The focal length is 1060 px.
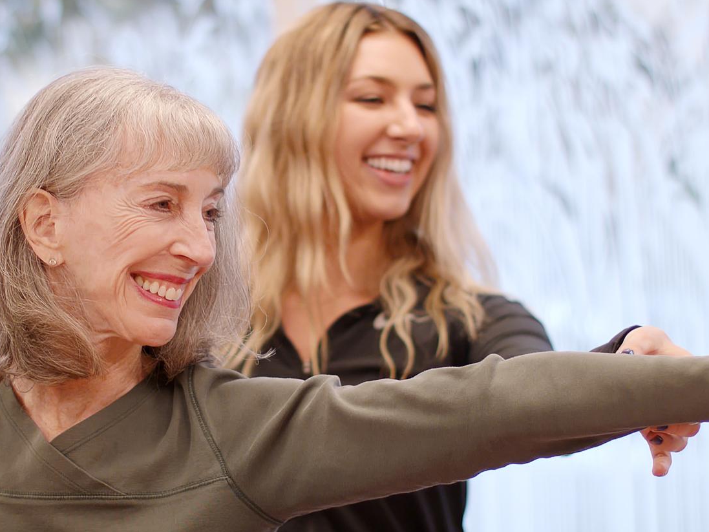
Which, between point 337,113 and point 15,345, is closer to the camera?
point 15,345

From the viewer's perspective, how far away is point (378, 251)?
1785mm

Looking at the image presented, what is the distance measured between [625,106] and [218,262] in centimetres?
150

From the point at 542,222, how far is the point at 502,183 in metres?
0.13

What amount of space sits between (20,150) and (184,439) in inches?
14.2

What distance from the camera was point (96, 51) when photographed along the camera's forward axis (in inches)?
106

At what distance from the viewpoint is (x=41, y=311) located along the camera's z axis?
1120mm

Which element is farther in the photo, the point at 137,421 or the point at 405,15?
the point at 405,15

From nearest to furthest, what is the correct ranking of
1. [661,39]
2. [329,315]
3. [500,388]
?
[500,388], [329,315], [661,39]

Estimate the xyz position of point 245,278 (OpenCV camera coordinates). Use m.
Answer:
(-0.13, 0.01, 1.28)

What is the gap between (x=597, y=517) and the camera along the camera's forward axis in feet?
7.97

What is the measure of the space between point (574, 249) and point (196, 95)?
989 mm

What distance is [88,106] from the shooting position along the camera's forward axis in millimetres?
1109

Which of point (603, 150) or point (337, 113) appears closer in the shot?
point (337, 113)

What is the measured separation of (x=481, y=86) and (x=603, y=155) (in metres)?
0.32

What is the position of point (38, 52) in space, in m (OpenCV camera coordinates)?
(-0.82, -0.55, 2.71)

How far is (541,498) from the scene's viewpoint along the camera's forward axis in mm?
2449

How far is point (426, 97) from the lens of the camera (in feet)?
5.75

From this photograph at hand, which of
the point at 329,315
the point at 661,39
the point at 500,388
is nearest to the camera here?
the point at 500,388

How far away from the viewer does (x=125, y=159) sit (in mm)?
1088

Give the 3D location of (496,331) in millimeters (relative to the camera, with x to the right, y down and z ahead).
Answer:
(204, 95, 1539)

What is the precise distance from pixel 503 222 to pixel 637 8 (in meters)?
0.57

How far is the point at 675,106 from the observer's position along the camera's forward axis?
8.01 ft
